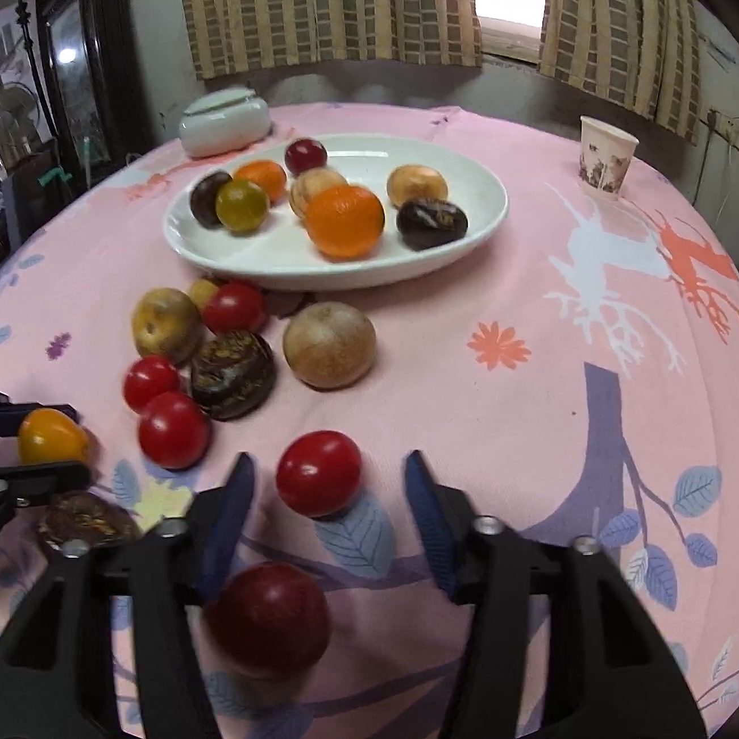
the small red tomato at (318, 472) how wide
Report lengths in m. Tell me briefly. 0.030 m or so.
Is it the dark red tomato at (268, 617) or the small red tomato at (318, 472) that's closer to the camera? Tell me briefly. The dark red tomato, I think.
